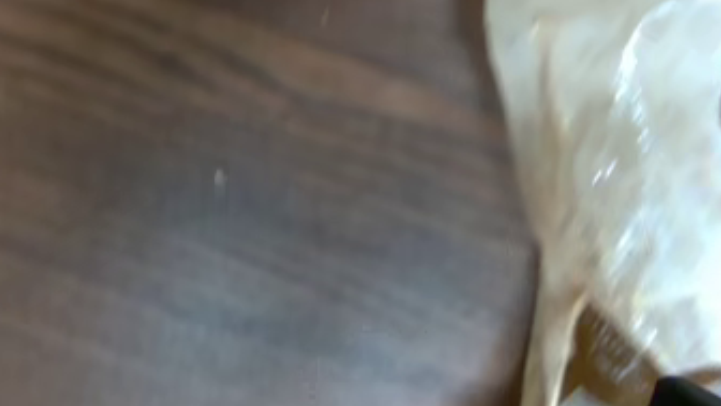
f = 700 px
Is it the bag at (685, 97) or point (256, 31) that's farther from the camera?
point (256, 31)

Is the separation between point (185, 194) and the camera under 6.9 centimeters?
No.

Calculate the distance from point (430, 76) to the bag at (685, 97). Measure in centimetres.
5.1

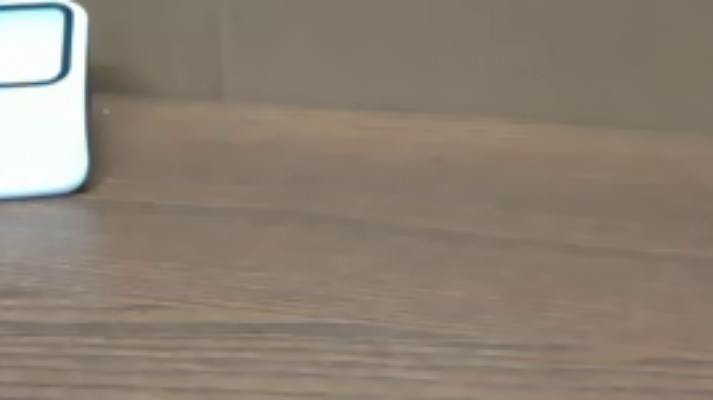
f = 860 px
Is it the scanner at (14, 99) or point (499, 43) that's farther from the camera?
point (499, 43)

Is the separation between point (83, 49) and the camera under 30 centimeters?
No.

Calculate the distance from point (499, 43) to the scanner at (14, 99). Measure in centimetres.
32.7

